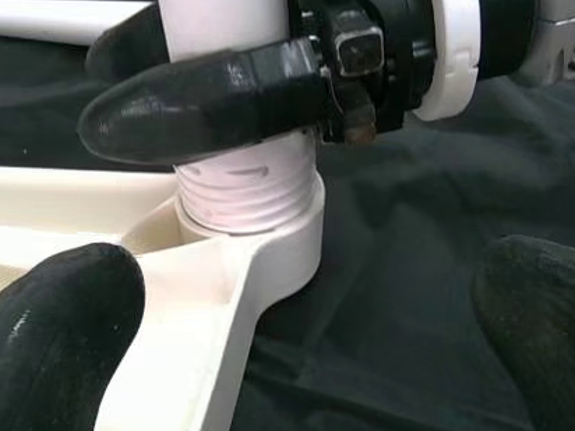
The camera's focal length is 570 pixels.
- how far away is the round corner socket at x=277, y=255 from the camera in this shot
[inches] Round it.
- 7in
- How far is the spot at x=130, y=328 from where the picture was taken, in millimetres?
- 95mm
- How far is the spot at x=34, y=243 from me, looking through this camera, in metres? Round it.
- 0.21m
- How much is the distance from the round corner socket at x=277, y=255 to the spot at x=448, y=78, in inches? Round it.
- 3in
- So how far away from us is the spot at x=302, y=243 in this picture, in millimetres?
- 195mm
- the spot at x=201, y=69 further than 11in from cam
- no
